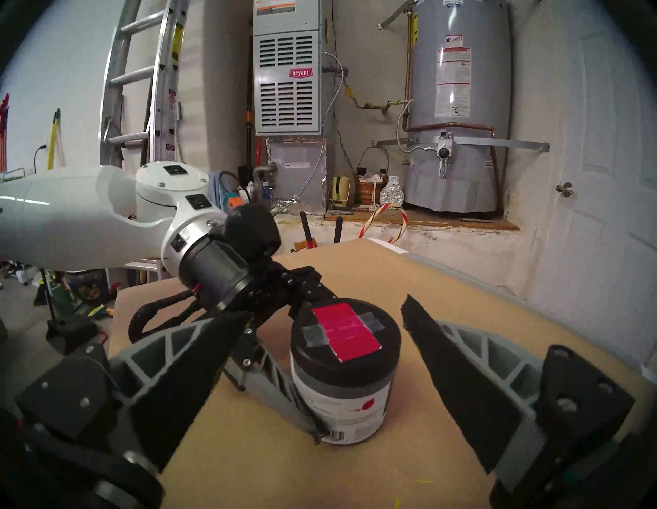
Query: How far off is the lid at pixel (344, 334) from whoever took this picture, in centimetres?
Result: About 15.2cm from the camera.
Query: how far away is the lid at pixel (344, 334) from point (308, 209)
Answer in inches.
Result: About 55.8in, straight-line.
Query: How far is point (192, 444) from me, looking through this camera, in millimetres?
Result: Somewhere near 152mm.
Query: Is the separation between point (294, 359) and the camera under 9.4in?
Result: Yes.
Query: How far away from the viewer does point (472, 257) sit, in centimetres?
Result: Approximately 136.7cm.
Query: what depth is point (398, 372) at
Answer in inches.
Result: 8.8in.
